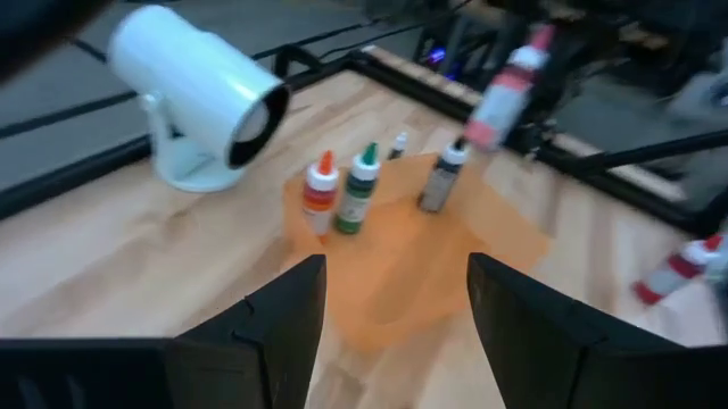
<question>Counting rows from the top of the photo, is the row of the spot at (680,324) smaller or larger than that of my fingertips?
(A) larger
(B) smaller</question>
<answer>A</answer>
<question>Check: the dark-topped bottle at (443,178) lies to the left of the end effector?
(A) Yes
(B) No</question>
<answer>B</answer>
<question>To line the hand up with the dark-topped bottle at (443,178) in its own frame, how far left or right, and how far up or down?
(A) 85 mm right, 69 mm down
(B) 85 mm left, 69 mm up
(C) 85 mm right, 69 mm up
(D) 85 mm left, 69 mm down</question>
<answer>A</answer>
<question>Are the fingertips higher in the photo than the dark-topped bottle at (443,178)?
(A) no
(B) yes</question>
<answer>A</answer>
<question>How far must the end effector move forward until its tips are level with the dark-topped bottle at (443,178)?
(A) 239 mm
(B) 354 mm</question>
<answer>B</answer>
